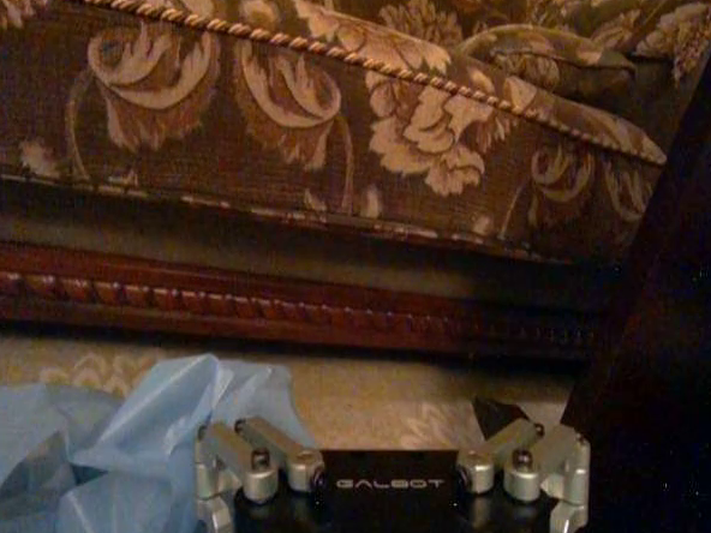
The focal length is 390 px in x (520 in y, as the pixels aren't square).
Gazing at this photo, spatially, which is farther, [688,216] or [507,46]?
[507,46]

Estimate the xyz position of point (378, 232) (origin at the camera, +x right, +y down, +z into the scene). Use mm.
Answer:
(35, -38, 584)

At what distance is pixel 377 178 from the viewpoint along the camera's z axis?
543 millimetres

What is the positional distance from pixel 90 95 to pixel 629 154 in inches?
32.41

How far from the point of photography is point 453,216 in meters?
0.59

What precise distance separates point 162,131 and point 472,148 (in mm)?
419

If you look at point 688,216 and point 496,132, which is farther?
point 496,132

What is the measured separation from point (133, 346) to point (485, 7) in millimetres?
1173

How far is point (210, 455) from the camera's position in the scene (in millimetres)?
140

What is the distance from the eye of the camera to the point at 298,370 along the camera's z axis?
754 millimetres

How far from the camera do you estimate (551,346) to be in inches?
34.12

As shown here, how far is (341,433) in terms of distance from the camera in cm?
66.4

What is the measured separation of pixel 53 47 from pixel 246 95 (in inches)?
7.85

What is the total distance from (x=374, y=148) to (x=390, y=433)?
38.1 centimetres

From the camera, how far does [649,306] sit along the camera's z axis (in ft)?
1.12

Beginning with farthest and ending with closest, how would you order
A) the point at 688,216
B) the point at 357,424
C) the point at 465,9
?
the point at 465,9, the point at 357,424, the point at 688,216

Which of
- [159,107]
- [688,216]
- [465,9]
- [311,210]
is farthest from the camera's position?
[465,9]

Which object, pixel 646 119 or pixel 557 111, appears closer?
pixel 557 111

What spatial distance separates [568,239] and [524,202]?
0.380 ft

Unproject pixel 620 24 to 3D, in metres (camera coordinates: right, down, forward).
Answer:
(0.649, -0.445, 0.956)

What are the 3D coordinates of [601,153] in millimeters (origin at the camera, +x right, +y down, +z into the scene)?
(421, -146, 666)

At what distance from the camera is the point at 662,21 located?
0.85 meters

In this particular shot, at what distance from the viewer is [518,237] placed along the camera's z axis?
2.089 feet
